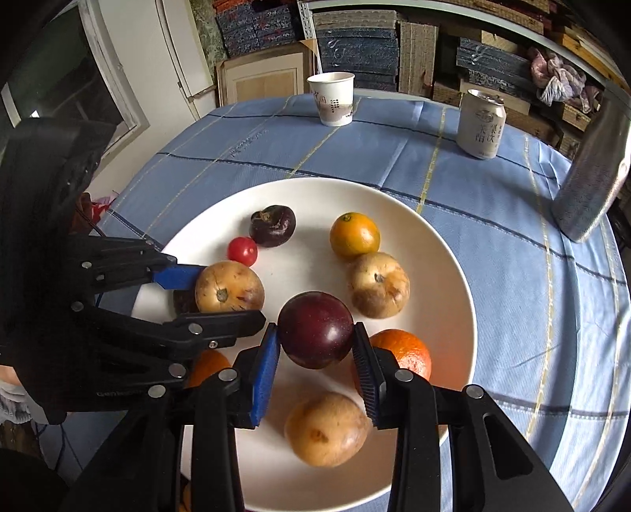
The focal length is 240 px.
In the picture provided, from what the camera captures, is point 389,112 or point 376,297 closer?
point 376,297

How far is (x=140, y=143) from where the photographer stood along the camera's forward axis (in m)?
0.911

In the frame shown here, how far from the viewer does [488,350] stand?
142 millimetres

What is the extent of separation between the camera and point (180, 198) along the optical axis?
0.989 feet

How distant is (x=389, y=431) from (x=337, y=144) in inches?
13.12

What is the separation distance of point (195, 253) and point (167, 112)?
4.437 ft

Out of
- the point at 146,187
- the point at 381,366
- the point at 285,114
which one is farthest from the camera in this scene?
the point at 285,114

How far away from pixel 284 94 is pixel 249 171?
104.2 centimetres

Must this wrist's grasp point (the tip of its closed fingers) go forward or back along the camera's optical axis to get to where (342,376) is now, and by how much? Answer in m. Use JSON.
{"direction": "forward", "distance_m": 0.019}

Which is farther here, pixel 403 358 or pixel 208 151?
pixel 208 151

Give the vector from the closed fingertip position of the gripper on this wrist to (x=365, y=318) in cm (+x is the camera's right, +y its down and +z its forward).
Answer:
(3.3, -0.2, 3.7)

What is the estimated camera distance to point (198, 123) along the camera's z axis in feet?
1.534

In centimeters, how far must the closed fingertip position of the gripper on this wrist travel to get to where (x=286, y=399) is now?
5.6

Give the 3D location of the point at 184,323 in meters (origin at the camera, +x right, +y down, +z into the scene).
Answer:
(-0.065, 0.027, 0.104)

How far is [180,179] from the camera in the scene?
33.3 centimetres

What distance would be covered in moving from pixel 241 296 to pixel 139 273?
2.85 inches

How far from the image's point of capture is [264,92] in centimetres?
103.0

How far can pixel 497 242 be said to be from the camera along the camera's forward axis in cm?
18.8

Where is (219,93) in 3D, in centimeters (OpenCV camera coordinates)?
(-59.4, -107.4, 110.8)

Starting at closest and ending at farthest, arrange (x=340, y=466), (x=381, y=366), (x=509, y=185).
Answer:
(x=381, y=366)
(x=340, y=466)
(x=509, y=185)

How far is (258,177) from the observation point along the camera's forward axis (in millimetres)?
292

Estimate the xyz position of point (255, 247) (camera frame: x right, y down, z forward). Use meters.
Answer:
(-0.050, -0.018, 0.194)

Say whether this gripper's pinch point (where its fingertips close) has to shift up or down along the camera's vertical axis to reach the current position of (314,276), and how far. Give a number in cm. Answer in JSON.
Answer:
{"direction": "up", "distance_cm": 3.0}

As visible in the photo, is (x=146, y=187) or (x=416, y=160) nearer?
(x=416, y=160)

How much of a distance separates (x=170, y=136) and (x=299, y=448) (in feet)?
5.000

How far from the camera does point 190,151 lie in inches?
15.23
